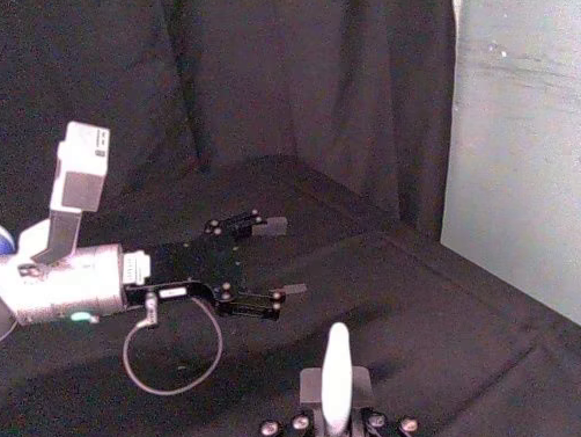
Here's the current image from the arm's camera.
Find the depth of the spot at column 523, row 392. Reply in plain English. The camera is separated from the spot at column 523, row 392 by 400 mm.
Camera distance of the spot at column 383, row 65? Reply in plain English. The depth of the spot at column 383, row 65 is 844 mm.
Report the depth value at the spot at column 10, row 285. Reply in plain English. From the look of it, the spot at column 10, row 285 is 346 mm from the camera.
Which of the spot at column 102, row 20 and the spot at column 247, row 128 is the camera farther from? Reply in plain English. Given the spot at column 102, row 20 and the spot at column 247, row 128, the farther one from the lens is the spot at column 247, row 128.
